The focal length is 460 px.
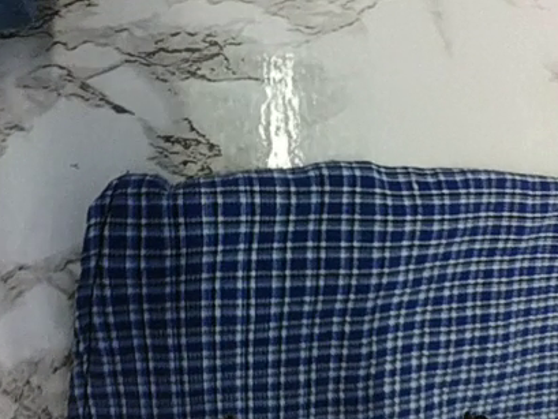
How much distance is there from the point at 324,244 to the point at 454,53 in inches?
2.79

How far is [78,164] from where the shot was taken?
4.47 inches

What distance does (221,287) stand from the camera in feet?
0.393

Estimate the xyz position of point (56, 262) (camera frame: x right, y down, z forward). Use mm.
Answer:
(-60, 14, 114)

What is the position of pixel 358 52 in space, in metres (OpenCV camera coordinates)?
(0.022, -0.044, 0.123)

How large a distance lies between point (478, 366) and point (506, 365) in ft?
0.038

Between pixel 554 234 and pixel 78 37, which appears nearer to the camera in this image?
pixel 78 37

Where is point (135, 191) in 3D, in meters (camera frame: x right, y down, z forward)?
(-0.037, -0.004, 0.114)

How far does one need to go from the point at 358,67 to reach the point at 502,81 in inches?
1.96

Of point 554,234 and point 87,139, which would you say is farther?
point 554,234

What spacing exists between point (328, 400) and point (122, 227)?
0.076 meters

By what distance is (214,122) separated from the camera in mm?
118

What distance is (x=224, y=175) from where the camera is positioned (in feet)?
0.391

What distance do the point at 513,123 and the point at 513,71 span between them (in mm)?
18

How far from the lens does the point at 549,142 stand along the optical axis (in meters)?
0.135

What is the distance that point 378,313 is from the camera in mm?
127

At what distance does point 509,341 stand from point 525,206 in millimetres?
46

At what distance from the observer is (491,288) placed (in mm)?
134

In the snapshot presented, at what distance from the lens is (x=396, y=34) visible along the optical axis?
0.409 feet

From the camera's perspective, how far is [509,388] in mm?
136
